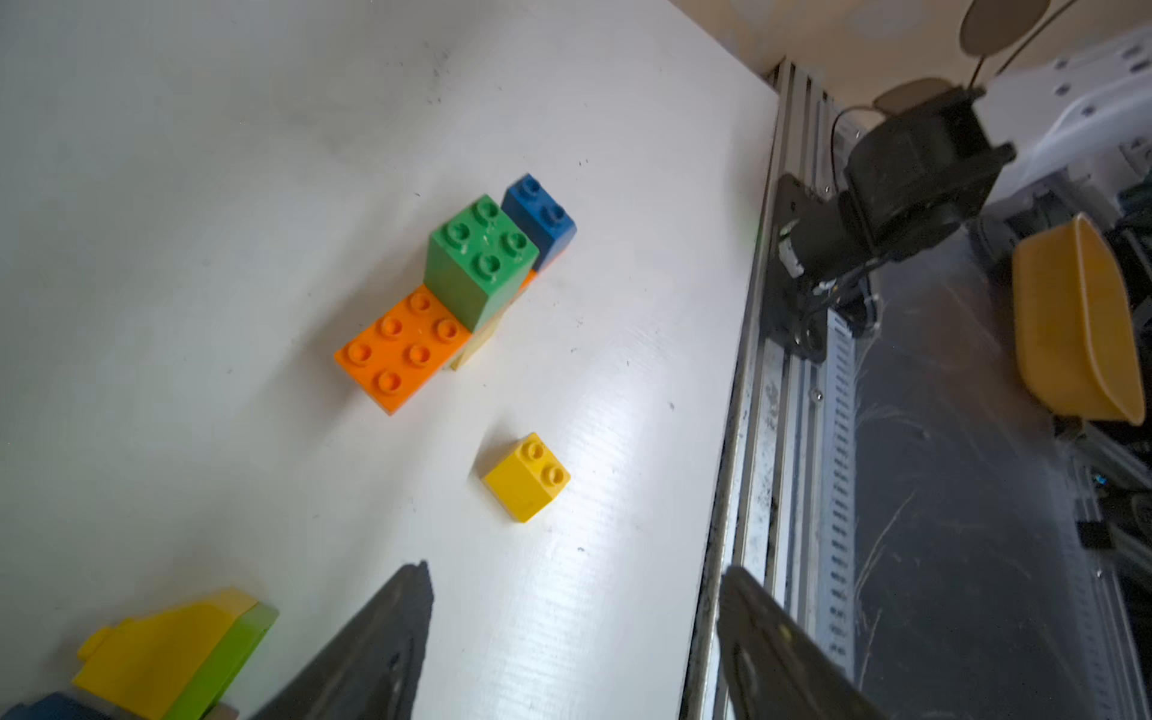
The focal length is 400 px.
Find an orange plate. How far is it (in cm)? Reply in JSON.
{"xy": [398, 353], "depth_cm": 17.0}
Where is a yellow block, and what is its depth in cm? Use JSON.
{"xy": [530, 476], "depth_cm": 20.8}
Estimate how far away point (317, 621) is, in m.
0.18
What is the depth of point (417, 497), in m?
0.21
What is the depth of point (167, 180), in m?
0.20
